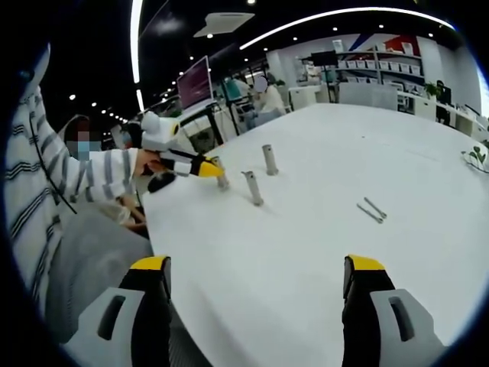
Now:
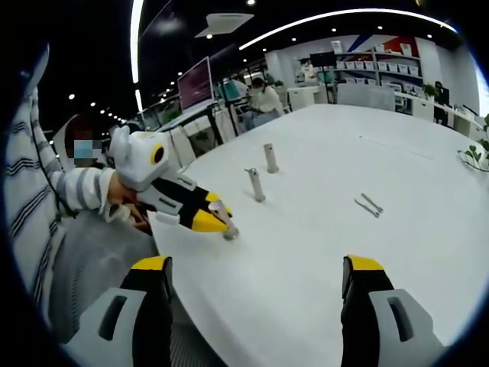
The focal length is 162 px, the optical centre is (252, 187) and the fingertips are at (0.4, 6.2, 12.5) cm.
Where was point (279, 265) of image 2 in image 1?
[277, 272]
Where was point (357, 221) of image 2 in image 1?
[359, 226]
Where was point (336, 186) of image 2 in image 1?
[337, 190]
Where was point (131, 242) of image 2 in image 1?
[129, 245]
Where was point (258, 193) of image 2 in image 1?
[256, 197]
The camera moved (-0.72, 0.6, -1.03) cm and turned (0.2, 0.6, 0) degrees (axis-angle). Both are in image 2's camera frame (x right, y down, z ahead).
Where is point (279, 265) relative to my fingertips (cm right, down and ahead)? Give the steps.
Same point in image 1: (277, 272)
Lens distortion: too large to triangulate
Estimated depth ≈ 18.3 cm
Right of the camera ≈ 3.3 cm
Down from the camera ≈ 9.8 cm
Offset = (right, down, depth) - fingertips = (3.3, 9.8, 18.3) - (0.4, 6.2, 12.5) = (2.9, 3.6, 5.8) cm
Would closing now pinch that exact spot? no
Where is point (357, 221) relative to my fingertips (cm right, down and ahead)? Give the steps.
Same point in image 1: (359, 226)
Lens distortion: too large to triangulate
Estimated depth ≈ 19.7 cm
Right of the camera ≈ 15.4 cm
Down from the camera ≈ 5.0 cm
Offset = (right, down, depth) - fingertips = (15.4, 5.0, 19.7) - (0.4, 6.2, 12.5) = (15.0, -1.2, 7.2) cm
Would closing now pinch that exact spot? no
